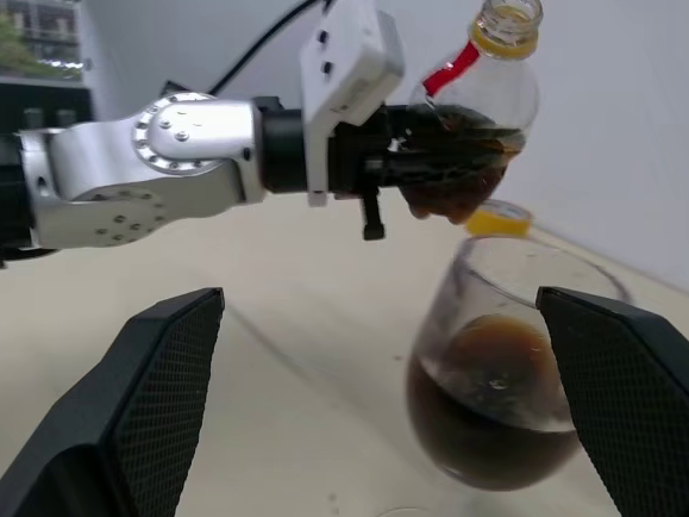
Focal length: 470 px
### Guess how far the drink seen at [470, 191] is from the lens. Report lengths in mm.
268 mm

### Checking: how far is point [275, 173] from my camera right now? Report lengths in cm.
24.8 cm

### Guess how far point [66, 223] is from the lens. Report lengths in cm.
22.7 cm

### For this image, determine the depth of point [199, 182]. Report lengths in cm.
23.2 cm

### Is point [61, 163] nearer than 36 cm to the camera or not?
yes

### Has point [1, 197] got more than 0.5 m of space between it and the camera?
no

